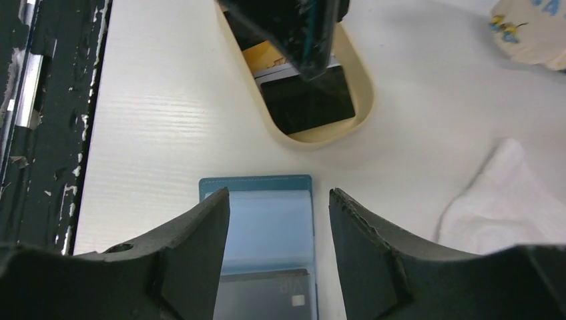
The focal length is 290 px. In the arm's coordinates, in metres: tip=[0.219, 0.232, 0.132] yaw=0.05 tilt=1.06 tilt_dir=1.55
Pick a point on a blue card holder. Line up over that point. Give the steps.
Blue card holder: pixel (267, 263)
Spot straight below the gripper: (261, 200)
Gap right in the picture: about 0.005 m
Gap up in the picture: about -0.054 m
Picture right, in the arm's axes = (cos(yaw), sin(yaw)) = (cos(0.05), sin(0.05)) = (0.999, 0.050)
Picture up, in the arm's axes = (-sin(yaw), cos(yaw)) = (-0.050, 0.999)
Move = gap right * picture right + gap up * picture up = 0.005 * (0.999, 0.050) + (-0.054) * (-0.050, 0.999) = (0.008, -0.054) m
Target = tip + move = (0.219, 0.232) + (0.008, -0.054) = (0.227, 0.178) m
Length of the move = sqrt(0.008^2 + (-0.054)^2) = 0.055 m
Already lined up (within 0.02 m)? 0.055 >= 0.02, so no
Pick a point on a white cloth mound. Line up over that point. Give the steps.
White cloth mound: pixel (506, 213)
Spot straight below the gripper: (261, 200)
Gap right in the picture: about 0.236 m
Gap up in the picture: about -0.011 m
Picture right, in the arm's axes = (cos(yaw), sin(yaw)) = (cos(0.05), sin(0.05)) = (0.999, 0.050)
Picture up, in the arm's axes = (-sin(yaw), cos(yaw)) = (-0.050, 0.999)
Move = gap right * picture right + gap up * picture up = 0.236 * (0.999, 0.050) + (-0.011) * (-0.050, 0.999) = (0.236, 0.001) m
Target = tip + move = (0.219, 0.232) + (0.236, 0.001) = (0.455, 0.233) m
Length of the move = sqrt(0.236^2 + 0.001^2) = 0.236 m
Already lined up (within 0.02 m)? 0.236 >= 0.02, so no
